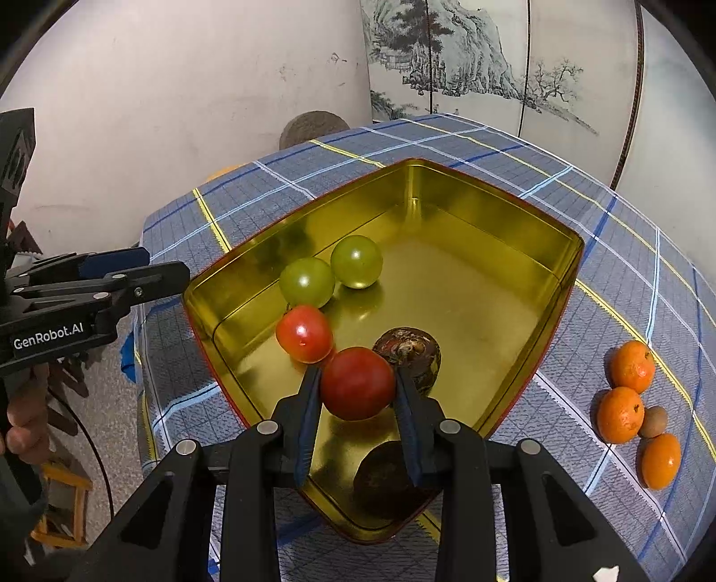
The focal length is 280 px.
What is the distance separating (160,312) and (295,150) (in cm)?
34.4

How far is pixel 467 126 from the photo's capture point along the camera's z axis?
17.91 inches

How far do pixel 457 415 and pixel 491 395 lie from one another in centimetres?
2.5

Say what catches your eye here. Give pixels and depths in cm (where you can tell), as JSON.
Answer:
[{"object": "smaller red tomato", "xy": [304, 334], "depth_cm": 14.8}, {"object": "small brown fuzzy kiwi-like fruit", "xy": [654, 421]}, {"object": "shallow rectangular gold-coloured metal tin", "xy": [492, 215], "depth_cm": 21.0}]

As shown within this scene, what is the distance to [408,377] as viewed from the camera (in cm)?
10.5

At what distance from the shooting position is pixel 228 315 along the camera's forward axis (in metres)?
0.191

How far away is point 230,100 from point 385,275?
4.936 feet

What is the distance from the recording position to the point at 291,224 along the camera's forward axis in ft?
0.622

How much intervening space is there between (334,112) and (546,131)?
1220 mm

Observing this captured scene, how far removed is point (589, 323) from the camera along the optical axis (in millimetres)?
160

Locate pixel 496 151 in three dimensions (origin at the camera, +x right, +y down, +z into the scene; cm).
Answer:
(23.8, -25.7, 36.5)

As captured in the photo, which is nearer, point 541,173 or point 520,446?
point 520,446

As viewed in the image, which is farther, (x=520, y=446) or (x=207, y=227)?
(x=207, y=227)

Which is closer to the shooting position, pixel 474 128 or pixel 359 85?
pixel 474 128

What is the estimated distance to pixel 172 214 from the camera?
1.069 feet

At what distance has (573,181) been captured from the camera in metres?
0.307

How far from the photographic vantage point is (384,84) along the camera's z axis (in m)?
1.202

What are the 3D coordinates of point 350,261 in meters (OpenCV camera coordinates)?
(-0.003, -0.027, 0.176)
